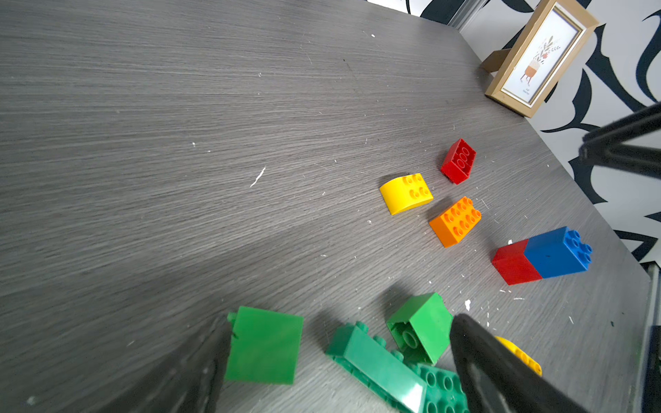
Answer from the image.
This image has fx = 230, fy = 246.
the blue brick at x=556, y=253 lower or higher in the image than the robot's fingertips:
higher
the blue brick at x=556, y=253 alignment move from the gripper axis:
22.2 cm right, then 6.3 cm down
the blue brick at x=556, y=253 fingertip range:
26.1 cm
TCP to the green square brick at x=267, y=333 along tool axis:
2.1 cm
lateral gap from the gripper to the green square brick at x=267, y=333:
3.8 cm left
